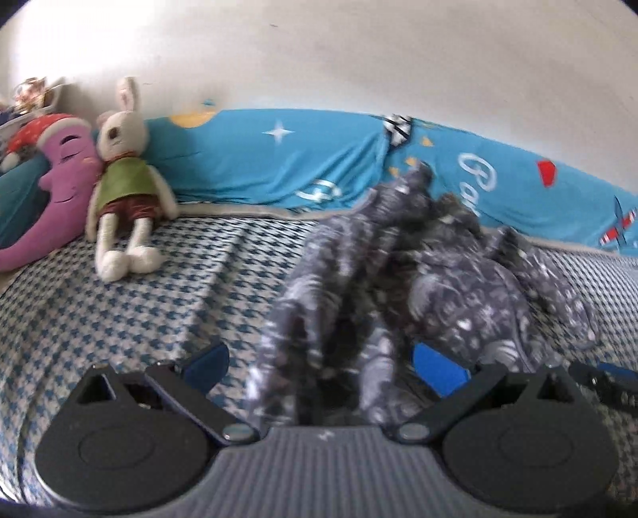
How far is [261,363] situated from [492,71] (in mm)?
650

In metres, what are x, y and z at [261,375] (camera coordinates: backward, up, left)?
(-0.179, -0.065, 0.041)

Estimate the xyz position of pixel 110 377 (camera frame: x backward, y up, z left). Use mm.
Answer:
(-70, -32, 67)

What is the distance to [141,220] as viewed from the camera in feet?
1.26

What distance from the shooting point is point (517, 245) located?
0.38m

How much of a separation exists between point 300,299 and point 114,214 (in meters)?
0.36

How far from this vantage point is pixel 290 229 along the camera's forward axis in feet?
1.51

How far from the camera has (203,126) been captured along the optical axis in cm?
46.8

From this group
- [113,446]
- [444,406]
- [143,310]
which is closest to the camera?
[113,446]

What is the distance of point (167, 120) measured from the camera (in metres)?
0.47

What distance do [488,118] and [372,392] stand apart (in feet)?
1.92

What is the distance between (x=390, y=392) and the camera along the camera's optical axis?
197mm

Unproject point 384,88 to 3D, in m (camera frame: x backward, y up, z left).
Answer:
(-0.482, 0.354, -0.111)

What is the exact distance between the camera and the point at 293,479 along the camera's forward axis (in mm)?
45

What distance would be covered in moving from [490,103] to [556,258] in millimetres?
339

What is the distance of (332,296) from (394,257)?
9.2 cm

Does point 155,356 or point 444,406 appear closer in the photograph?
point 444,406

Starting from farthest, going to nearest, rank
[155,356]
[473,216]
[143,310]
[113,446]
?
1. [473,216]
2. [143,310]
3. [155,356]
4. [113,446]

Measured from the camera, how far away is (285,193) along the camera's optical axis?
0.50 metres

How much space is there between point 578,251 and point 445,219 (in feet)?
1.40

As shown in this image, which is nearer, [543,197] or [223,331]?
[223,331]

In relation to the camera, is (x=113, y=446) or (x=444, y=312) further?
(x=444, y=312)

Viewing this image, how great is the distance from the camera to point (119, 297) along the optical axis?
0.32 m
